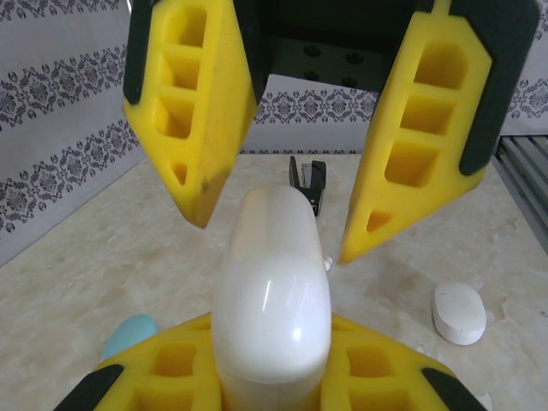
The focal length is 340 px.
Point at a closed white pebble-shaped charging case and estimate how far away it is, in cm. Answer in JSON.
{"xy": [269, 291], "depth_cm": 5.5}
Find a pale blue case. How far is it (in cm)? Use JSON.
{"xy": [128, 332], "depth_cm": 32.5}
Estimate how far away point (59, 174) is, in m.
0.572
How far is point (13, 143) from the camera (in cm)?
49.7
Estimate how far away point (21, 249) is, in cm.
51.4
